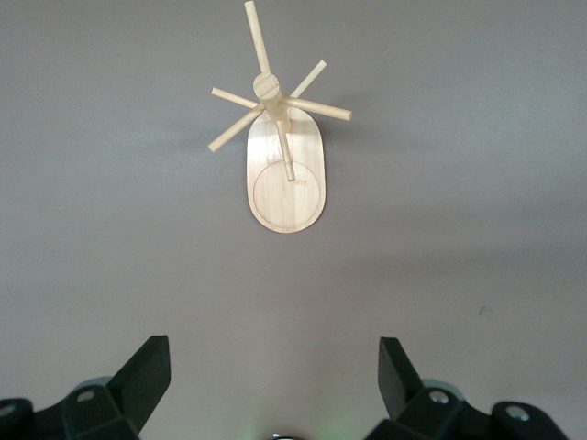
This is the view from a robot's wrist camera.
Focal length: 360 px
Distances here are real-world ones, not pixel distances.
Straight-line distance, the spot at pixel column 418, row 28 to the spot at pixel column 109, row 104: 54.9 centimeters.
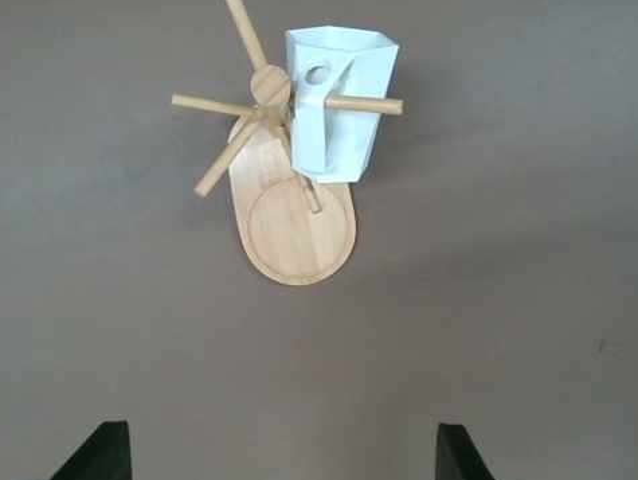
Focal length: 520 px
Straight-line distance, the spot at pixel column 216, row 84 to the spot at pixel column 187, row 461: 47.0 centimeters.
